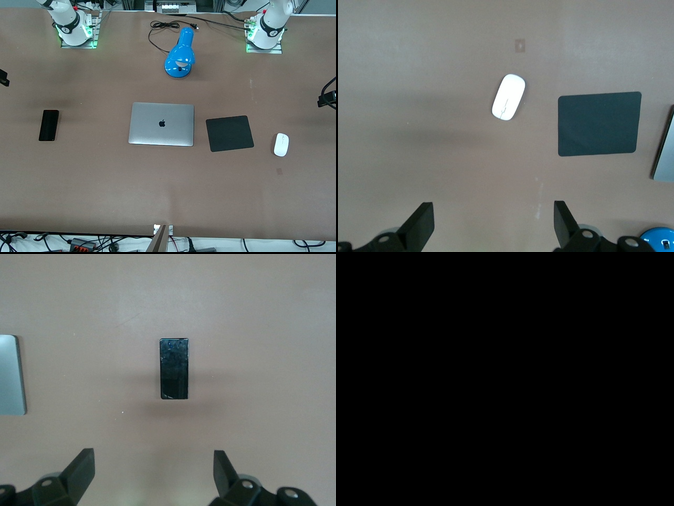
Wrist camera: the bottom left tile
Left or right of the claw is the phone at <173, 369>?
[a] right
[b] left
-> [a]
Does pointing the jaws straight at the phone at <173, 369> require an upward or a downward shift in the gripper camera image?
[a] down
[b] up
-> [b]
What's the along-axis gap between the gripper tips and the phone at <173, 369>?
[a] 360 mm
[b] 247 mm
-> [a]
